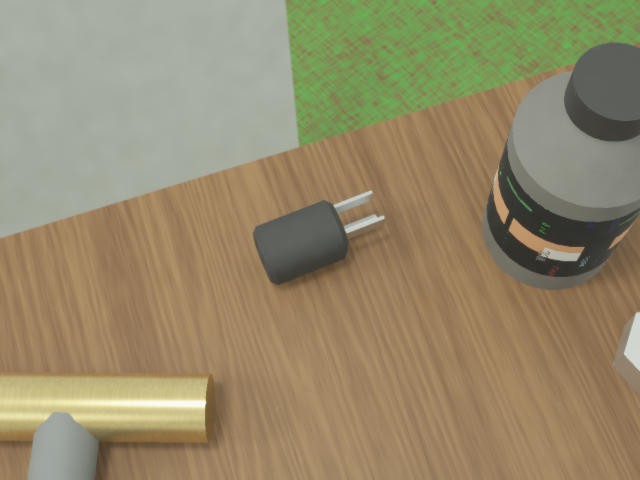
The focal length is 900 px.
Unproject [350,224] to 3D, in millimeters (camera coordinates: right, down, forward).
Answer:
(13, -7, 387)

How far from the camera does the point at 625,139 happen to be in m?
0.295

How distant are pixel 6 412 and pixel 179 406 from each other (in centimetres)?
6.6

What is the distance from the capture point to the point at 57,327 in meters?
0.382

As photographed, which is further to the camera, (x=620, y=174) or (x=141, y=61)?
(x=141, y=61)

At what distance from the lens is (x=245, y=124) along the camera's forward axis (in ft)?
2.927

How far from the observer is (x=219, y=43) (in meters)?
0.761

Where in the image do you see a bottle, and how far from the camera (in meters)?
(569, 172), 0.307 meters

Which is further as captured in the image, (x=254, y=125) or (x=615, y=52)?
(x=254, y=125)

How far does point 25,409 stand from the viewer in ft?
1.121

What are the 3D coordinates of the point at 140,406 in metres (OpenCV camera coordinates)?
(-0.068, 0.063, 0.341)

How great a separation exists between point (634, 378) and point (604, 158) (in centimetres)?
10.5

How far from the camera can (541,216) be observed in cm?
33.0

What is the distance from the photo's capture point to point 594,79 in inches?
11.44

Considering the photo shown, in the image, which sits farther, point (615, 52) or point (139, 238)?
point (139, 238)

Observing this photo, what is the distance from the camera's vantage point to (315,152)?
414 mm

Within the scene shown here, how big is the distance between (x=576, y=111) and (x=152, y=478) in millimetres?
211

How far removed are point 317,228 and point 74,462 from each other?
130 millimetres
